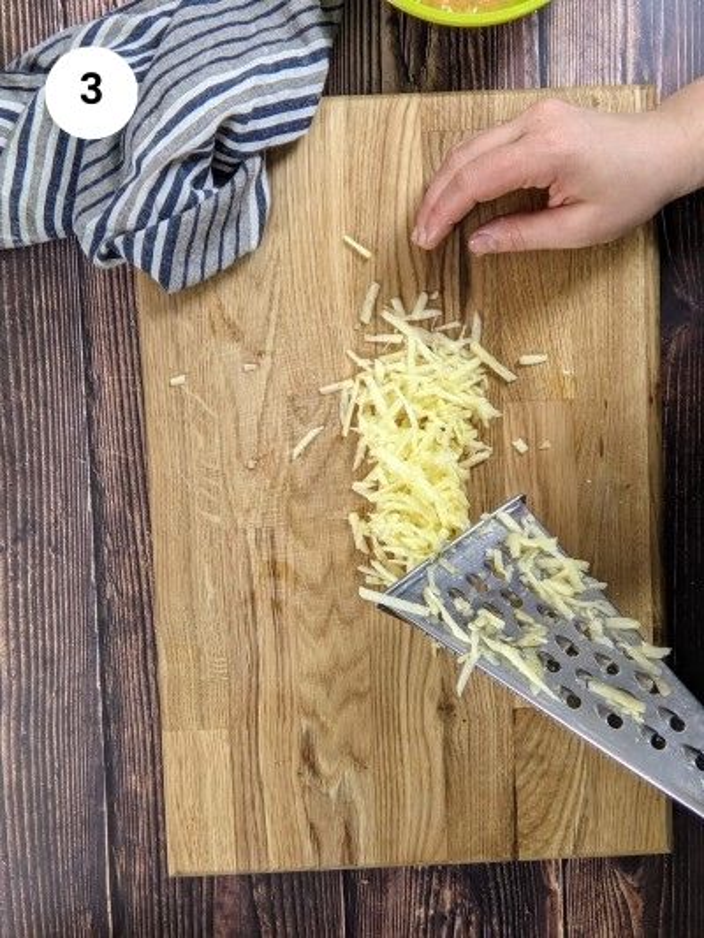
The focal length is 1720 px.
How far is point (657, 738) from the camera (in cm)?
94.5
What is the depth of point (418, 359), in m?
0.996
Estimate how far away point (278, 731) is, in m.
1.032
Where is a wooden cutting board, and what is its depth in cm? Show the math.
Position in the image: (282, 553)
Edge pixels: (351, 864), (419, 99)
Apparent span = √((419 - 351)² + (864 - 99)²) = 768 px
Actual span ≈ 45.4 cm
Distance = focal length · actual span / apparent span = 1720 · 45.4 / 768 = 101.7 cm
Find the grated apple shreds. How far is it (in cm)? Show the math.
Position in the image: (414, 442)
Edge pixels: (400, 576), (425, 294)
Apparent span = √((425 - 400)² + (576 - 294)²) = 283 px
Actual span ≈ 16.2 cm
Distance = focal length · actual span / apparent span = 1720 · 16.2 / 283 = 98.5 cm
